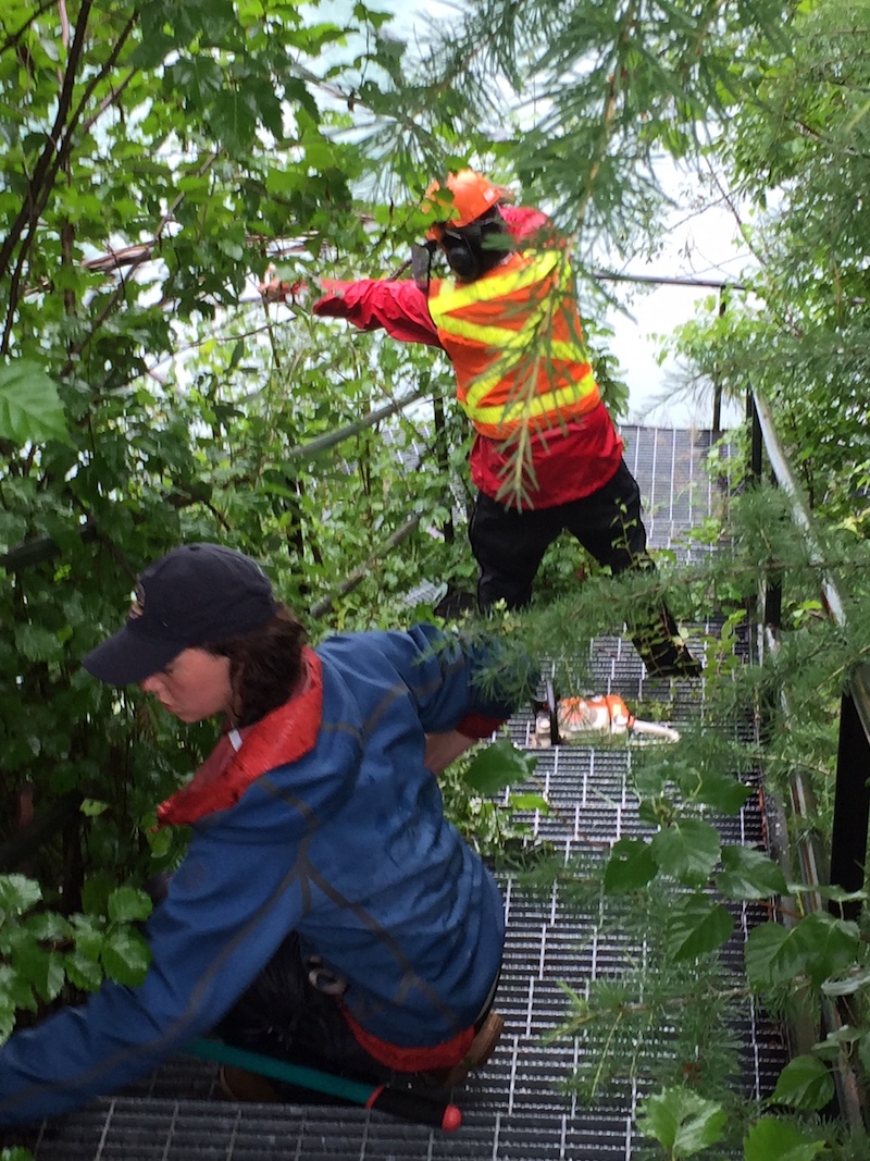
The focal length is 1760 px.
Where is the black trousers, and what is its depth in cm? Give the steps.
Location: (541, 527)
Endpoints: (475, 559), (638, 514)
Apparent span = sqrt((638 - 475)**2 + (559 - 514)**2) = 169 px
Physical span ~ 43.2 cm
Distance from the camera = focal length * physical span / apparent span = 1760 * 43.2 / 169 = 449.9 cm
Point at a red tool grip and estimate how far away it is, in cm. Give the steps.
Location: (415, 1108)
Endpoints: (370, 1096), (461, 1121)
Apparent span = sqrt((461 - 370)**2 + (1121 - 1096)**2) = 94 px
Physical span ~ 16.7 cm
Distance from the camera = focal length * physical span / apparent span = 1760 * 16.7 / 94 = 312.7 cm
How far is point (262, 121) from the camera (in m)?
2.631
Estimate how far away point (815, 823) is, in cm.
313.9
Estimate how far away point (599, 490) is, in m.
4.411
